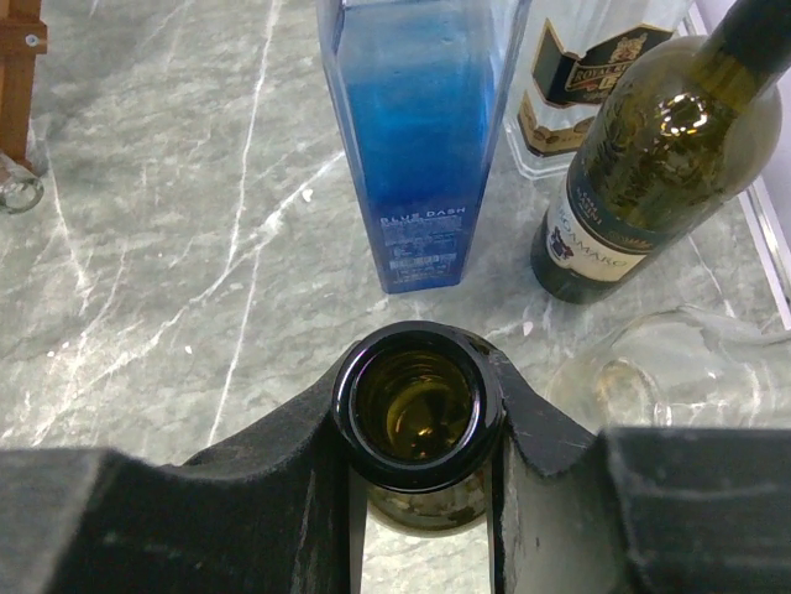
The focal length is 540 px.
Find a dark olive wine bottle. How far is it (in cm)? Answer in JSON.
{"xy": [682, 135], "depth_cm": 21.3}
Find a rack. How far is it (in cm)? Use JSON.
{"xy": [3, 34], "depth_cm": 32.3}
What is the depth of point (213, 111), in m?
0.42
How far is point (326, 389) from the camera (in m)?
0.11
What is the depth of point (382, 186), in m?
0.23
